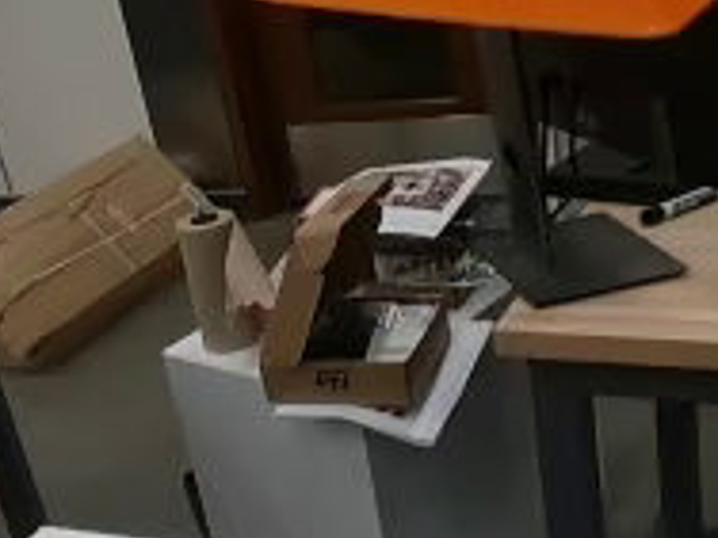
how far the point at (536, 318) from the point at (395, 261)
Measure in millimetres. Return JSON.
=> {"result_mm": 604}
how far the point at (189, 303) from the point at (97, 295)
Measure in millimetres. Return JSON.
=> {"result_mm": 264}
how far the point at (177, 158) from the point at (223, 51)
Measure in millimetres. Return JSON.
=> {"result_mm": 457}
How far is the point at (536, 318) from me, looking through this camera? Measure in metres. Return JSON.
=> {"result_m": 1.146}
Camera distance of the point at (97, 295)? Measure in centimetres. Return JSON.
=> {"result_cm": 322.6}
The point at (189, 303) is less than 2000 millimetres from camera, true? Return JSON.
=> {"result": false}
